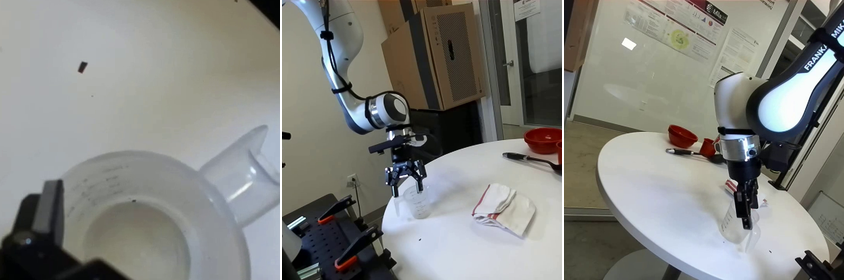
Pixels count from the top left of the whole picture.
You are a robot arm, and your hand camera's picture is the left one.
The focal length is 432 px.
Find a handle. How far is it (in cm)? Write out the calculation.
Position in the image: (243, 185)
Opposite edges: (232, 144), (278, 204)
Size in pixels = √((278 - 232)² + (204 - 144)²) = 76 px
Physical size ≈ 4.0 cm
Distance from the camera = focal length · physical size / size in pixels = 432 · 4.0 / 76 = 22.7 cm
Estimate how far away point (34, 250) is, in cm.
11.2
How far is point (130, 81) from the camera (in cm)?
26.5
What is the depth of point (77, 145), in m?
0.262
